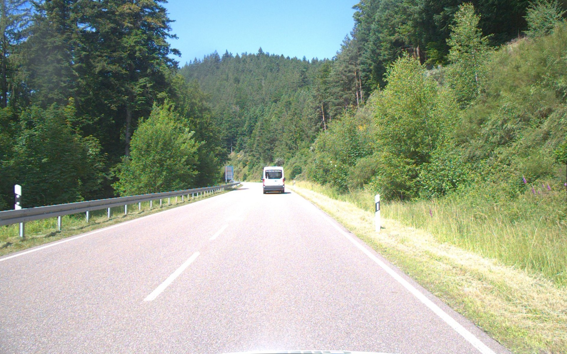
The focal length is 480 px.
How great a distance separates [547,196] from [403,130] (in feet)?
27.5

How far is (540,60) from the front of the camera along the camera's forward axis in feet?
56.9

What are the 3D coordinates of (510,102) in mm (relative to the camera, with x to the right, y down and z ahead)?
(8181, -2507, 17581)

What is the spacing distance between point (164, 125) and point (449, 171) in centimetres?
2938

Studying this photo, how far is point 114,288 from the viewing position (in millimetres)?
6579

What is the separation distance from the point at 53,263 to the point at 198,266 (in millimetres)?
2732

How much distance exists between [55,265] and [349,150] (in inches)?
1123

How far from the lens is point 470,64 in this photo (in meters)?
22.0

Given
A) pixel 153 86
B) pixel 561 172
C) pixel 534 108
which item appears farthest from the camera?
pixel 153 86

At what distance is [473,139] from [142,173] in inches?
1144

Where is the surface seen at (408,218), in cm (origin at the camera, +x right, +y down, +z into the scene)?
(394, 138, 1562)

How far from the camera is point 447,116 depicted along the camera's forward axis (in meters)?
21.3

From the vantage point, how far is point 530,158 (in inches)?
553

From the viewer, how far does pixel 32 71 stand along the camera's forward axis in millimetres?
42931

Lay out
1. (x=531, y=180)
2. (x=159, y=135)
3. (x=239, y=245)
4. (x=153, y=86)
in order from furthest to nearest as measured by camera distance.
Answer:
(x=153, y=86), (x=159, y=135), (x=531, y=180), (x=239, y=245)

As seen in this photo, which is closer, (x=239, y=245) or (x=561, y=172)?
(x=239, y=245)

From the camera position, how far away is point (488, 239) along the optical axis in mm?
9888

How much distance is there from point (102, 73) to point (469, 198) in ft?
134

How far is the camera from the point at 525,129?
1560 cm

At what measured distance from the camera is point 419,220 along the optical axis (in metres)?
15.1

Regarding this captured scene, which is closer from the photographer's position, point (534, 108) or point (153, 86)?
point (534, 108)

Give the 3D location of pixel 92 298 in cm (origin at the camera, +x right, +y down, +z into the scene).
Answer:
(-248, 151, 606)
